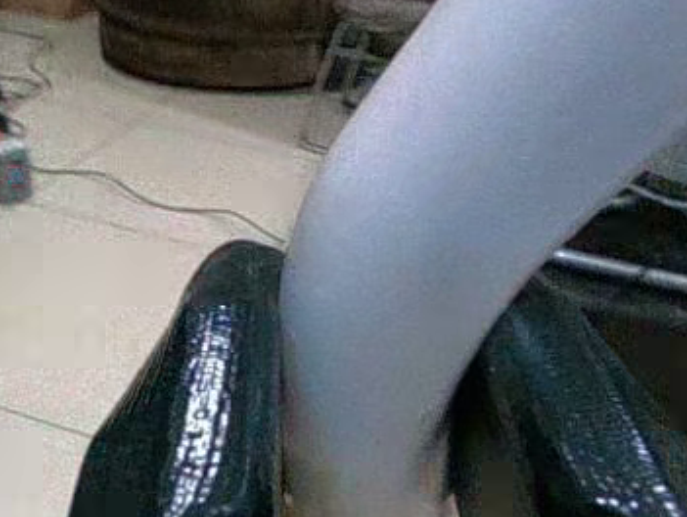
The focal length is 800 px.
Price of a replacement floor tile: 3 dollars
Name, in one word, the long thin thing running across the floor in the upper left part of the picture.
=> Cable
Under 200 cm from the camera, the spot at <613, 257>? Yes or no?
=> Yes
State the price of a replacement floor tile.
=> 3 dollars
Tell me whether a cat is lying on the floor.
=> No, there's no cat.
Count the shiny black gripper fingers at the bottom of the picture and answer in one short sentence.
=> There are two shiny black gripper fingers.
